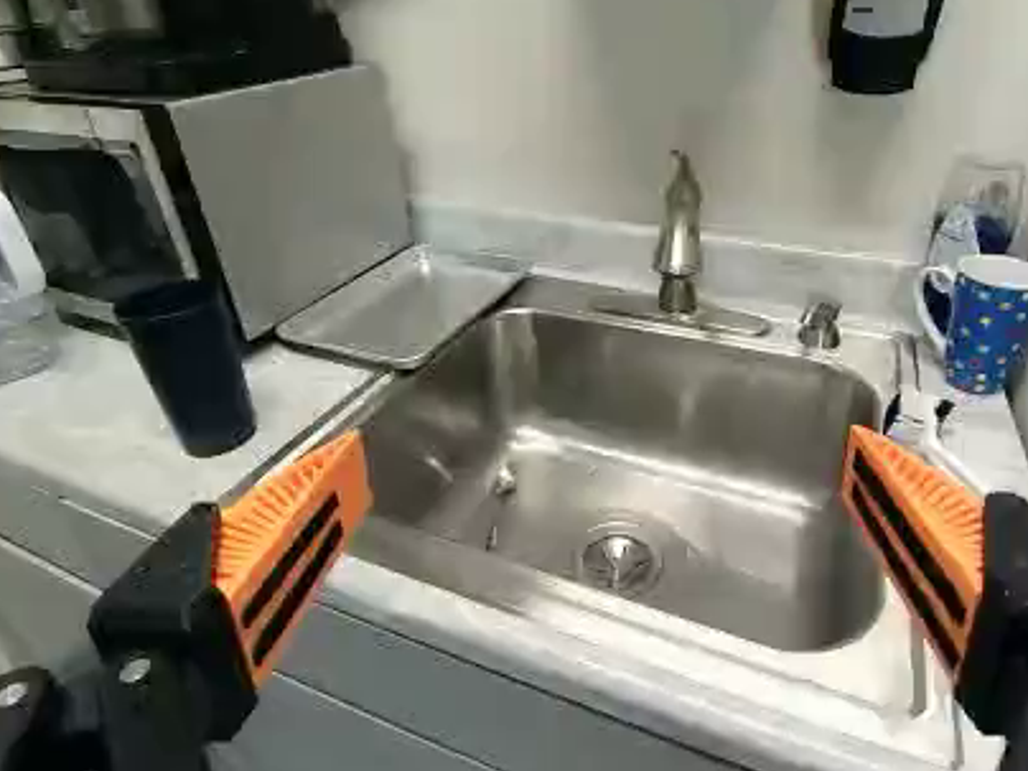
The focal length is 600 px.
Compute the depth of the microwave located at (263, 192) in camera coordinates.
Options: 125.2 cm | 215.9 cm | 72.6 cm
72.6 cm

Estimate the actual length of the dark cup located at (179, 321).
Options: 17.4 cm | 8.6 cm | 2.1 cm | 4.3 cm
17.4 cm

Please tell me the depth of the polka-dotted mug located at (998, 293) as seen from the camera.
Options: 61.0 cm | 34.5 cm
61.0 cm

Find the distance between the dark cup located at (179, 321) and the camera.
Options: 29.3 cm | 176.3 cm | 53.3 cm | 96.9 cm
53.3 cm

